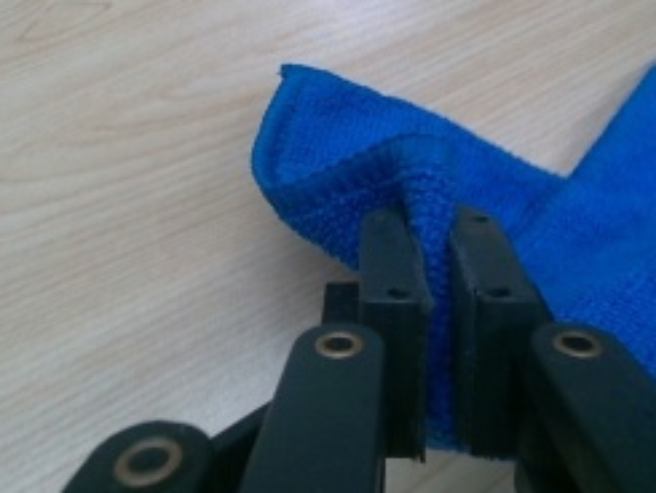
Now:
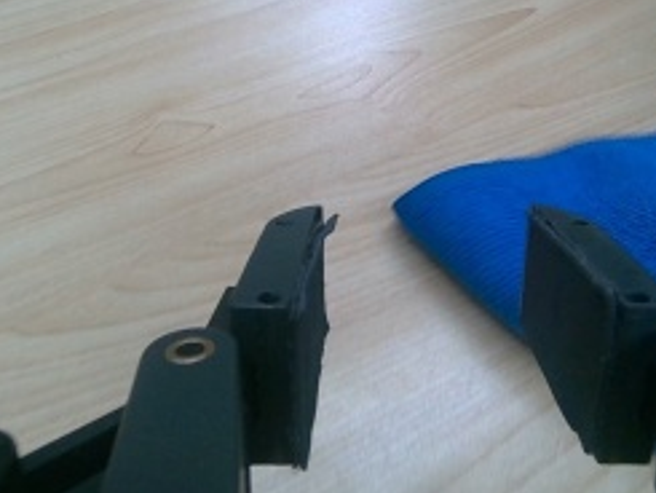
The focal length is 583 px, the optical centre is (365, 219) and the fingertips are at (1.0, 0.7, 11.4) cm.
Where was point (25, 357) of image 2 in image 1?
out of view
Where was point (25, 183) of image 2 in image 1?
out of view
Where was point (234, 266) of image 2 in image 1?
[126, 150]
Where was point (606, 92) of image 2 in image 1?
out of view
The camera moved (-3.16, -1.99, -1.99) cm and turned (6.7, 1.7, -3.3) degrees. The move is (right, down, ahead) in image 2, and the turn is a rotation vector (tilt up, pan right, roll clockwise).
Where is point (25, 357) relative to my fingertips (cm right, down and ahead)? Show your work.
Same point in image 1: out of view, so can't triangulate
Estimated depth ≈ 16.6 cm
Right of the camera = (x - centre x) * depth / focal length = (25 - 365) * 16.6 / 583 = -9.7 cm
Down from the camera = (y - centre y) * depth / focal length = (357 - 219) * 16.6 / 583 = 3.9 cm
Offset = (right, down, depth) - fingertips = (-9.7, 3.9, 16.6) - (1.0, 0.7, 11.4) = (-10.7, 3.2, 5.2) cm
Would closing now pinch that exact spot? no
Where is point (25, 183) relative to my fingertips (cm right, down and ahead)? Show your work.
Same point in image 1: out of view, so can't triangulate
Estimated depth ≈ 20.2 cm
Right of the camera = (x - centre x) * depth / focal length = (25 - 365) * 20.2 / 583 = -11.8 cm
Down from the camera = (y - centre y) * depth / focal length = (183 - 219) * 20.2 / 583 = -1.2 cm
Offset = (right, down, depth) - fingertips = (-11.8, -1.2, 20.2) - (1.0, 0.7, 11.4) = (-12.8, -1.9, 8.8) cm
Would closing now pinch that exact spot? no
